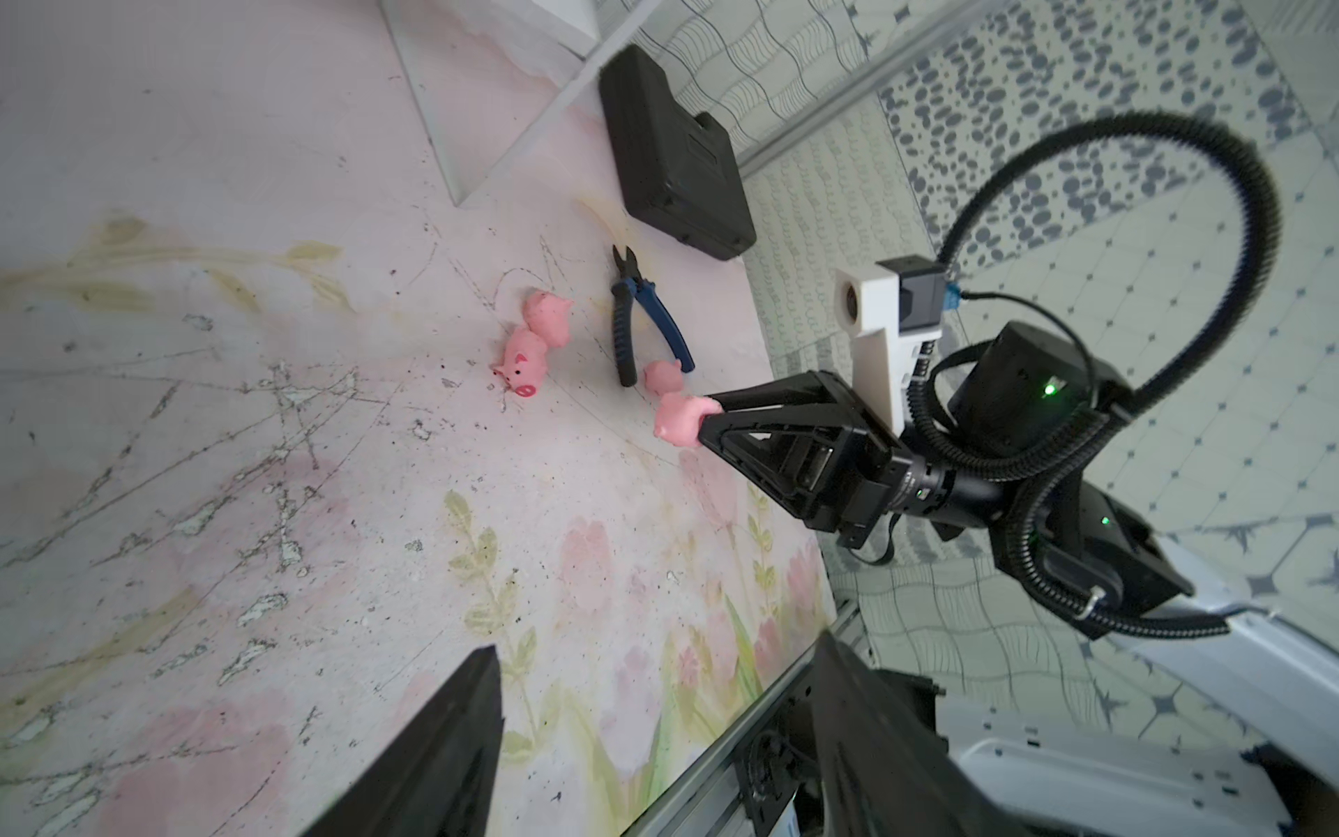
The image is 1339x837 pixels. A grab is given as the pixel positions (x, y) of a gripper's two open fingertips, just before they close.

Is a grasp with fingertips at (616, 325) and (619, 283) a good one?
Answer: No

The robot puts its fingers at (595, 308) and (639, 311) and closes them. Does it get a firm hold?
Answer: Yes

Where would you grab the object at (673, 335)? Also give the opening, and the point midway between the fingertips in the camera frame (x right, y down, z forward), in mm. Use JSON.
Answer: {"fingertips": [[600, 288], [635, 319]], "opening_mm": 51, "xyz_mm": [-43, -99, 480]}

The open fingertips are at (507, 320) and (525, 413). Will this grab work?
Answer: Yes

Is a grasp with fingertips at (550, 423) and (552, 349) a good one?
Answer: No

